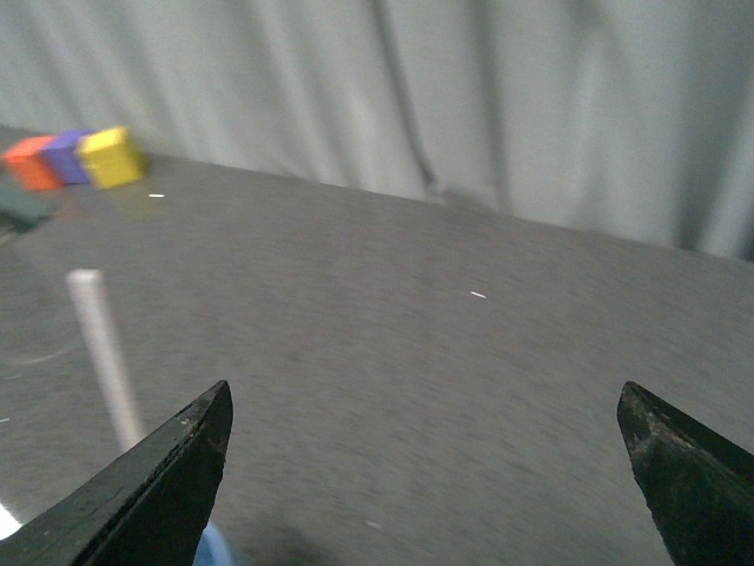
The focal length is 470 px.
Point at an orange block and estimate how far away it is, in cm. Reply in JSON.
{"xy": [25, 162], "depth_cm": 71.7}
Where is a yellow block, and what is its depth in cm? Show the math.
Pixel: (108, 153)
Edges: (101, 131), (119, 184)
Size in pixels = sqrt((119 - 101)^2 + (184 - 131)^2) = 56 px
True size ≈ 8.1 cm
Depth = focal length * true size / size in pixels = 470 * 8.1 / 56 = 68.0 cm
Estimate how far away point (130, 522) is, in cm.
6.5
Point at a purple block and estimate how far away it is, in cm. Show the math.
Pixel: (59, 153)
Edges: (64, 182), (65, 132)
Size in pixels = sqrt((65 - 64)^2 + (182 - 132)^2) = 50 px
True size ≈ 7.7 cm
Depth = focal length * true size / size in pixels = 470 * 7.7 / 50 = 72.4 cm
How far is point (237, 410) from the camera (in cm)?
37.4
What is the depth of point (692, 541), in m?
0.079
